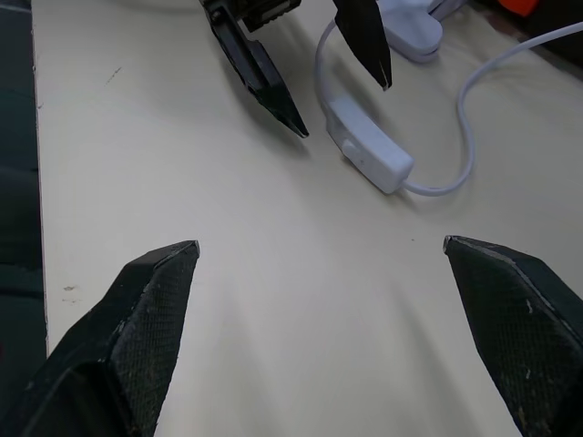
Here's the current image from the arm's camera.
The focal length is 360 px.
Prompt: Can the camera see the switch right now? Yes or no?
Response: Yes.

